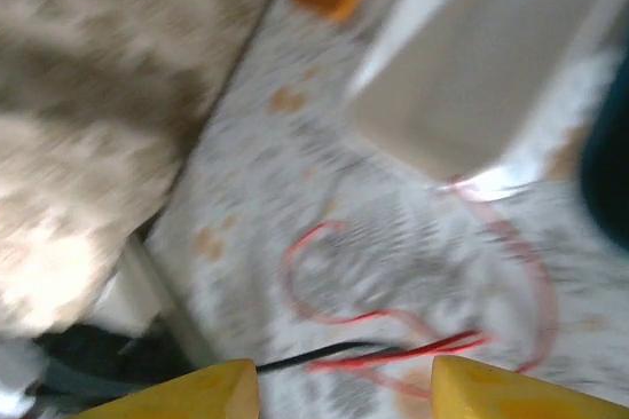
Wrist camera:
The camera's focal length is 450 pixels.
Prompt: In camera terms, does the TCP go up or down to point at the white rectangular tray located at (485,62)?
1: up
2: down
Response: 1

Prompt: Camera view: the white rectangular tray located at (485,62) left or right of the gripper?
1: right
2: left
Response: 1

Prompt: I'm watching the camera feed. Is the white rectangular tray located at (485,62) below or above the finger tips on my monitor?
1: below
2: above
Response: 2

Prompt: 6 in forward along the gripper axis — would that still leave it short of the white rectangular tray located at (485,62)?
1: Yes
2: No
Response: 1

